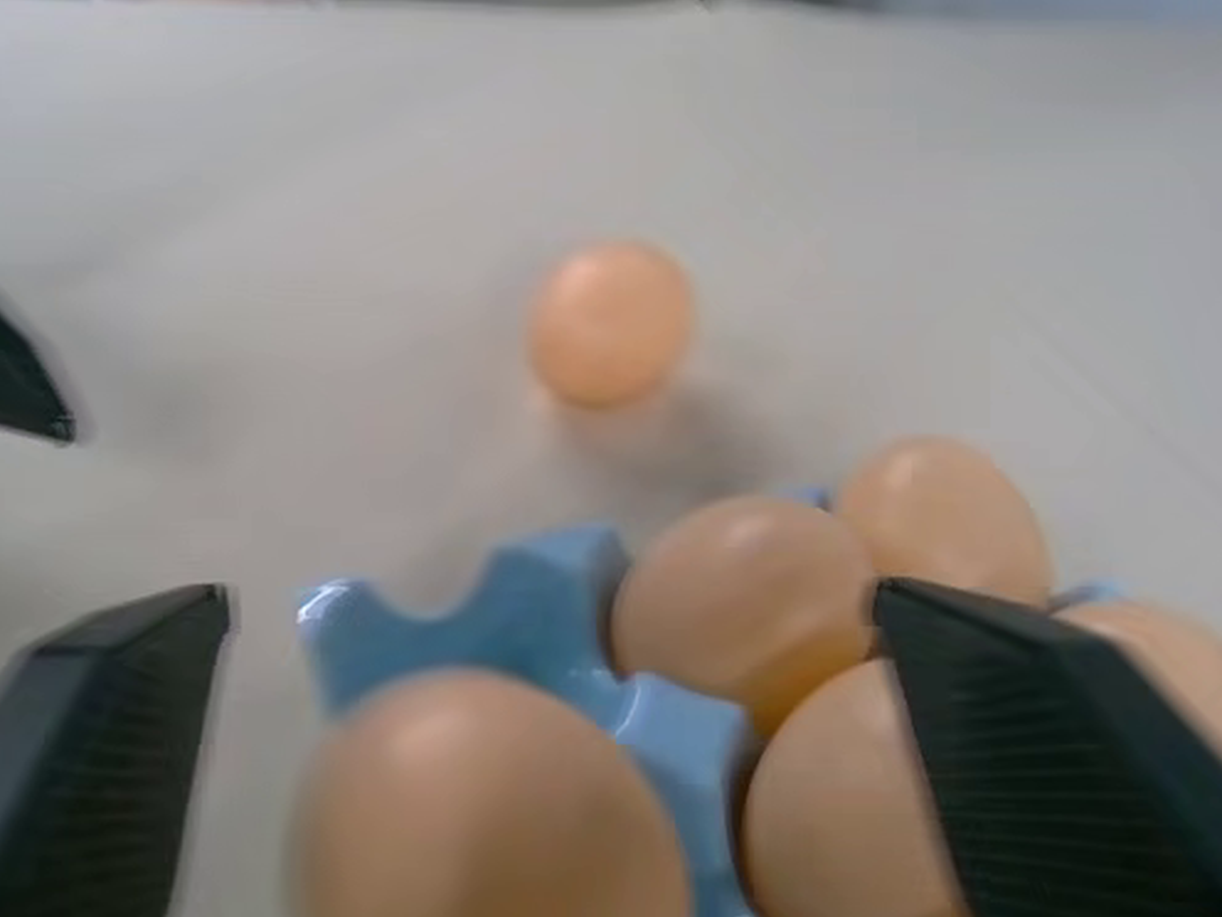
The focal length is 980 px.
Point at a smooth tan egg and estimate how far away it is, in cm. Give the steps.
Pixel: (937, 511)
Opposite edges: (841, 490), (1041, 532)
Size in pixels = √((1041 - 841)² + (532 - 490)²) = 204 px
Physical size ≈ 3.7 cm
Depth = focal length · physical size / size in pixels = 980 · 3.7 / 204 = 17.8 cm
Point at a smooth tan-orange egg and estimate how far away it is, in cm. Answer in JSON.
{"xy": [745, 607], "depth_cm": 15.2}
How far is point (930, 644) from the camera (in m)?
0.09
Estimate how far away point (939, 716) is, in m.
0.09
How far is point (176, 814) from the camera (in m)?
0.08
